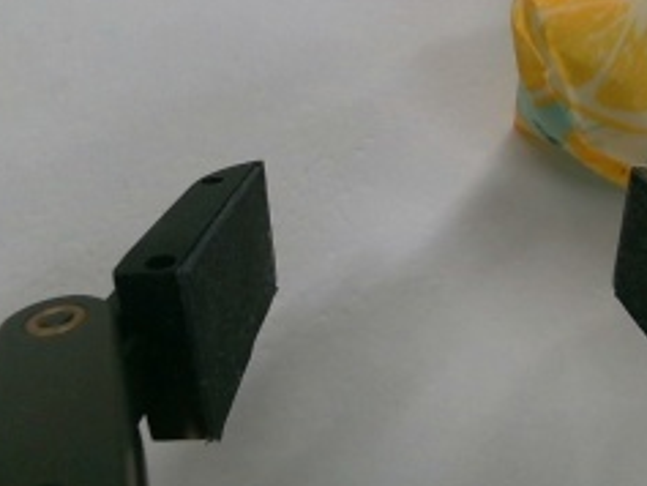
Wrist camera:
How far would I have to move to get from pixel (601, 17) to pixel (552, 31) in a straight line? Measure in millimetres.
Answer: Roughly 9 mm
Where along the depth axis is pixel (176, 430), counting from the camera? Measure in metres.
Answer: Roughly 0.082 m
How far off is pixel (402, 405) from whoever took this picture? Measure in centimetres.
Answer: Roughly 12.4 cm
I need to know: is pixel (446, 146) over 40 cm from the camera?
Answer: No
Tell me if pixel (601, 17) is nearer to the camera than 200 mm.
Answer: Yes
